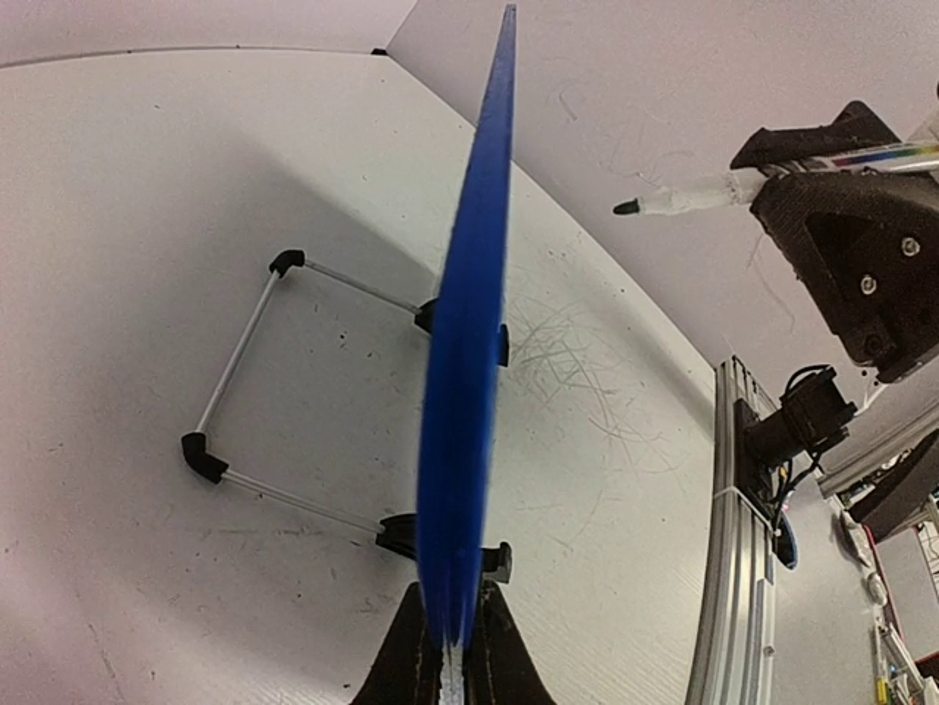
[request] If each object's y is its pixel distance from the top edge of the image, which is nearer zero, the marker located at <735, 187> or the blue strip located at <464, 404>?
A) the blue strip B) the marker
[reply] B
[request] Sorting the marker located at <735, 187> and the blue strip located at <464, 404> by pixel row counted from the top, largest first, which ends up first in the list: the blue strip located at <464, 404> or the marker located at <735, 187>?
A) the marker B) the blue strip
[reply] B
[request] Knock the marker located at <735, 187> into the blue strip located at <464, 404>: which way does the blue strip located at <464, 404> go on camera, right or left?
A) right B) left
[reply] B
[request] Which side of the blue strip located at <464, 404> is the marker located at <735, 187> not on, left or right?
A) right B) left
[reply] B
